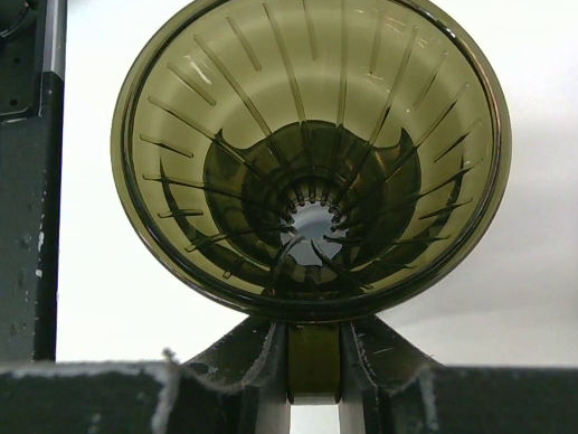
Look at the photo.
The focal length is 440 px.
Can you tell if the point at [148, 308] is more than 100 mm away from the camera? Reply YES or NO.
YES.
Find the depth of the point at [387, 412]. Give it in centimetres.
~4.5 cm.
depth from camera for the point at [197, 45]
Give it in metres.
~0.137 m.
